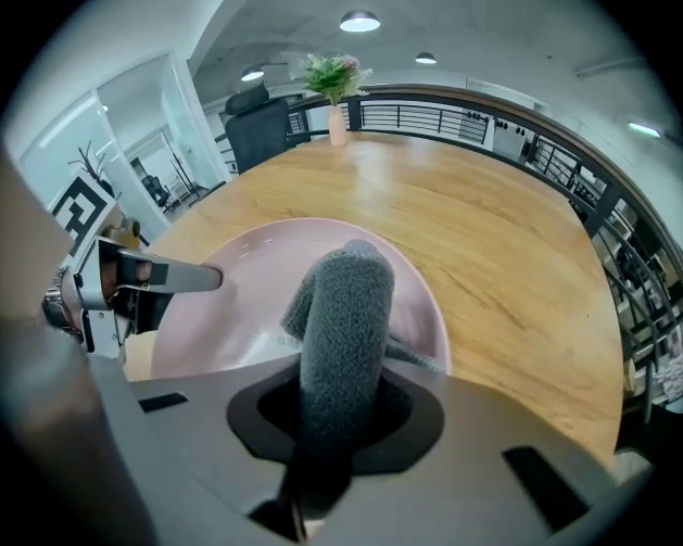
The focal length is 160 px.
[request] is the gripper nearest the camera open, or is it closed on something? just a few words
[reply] closed on something
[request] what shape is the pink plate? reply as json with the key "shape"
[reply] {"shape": "round"}
[request] 14 centimetres — is the grey cloth @ <341, 334> closer than that to the camera? Answer yes or no.
[reply] yes
[request] How much distance separates the camera from the plate @ <229, 302>? A rough figure will do.
[reply] about 16 centimetres
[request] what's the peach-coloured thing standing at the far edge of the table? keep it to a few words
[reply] a vase of flowers
